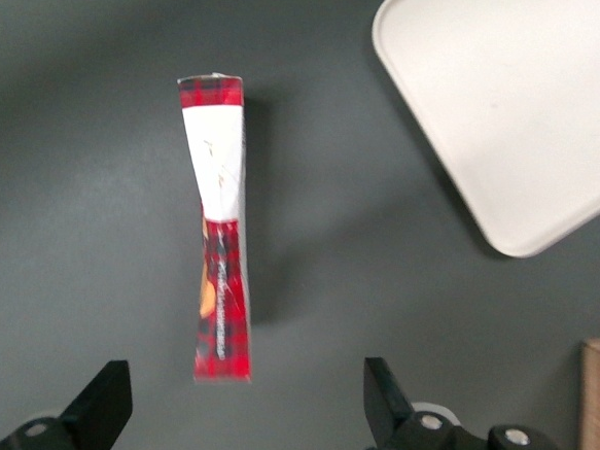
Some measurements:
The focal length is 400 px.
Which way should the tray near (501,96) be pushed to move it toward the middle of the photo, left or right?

Left

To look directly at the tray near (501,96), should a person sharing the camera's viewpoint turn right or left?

Right

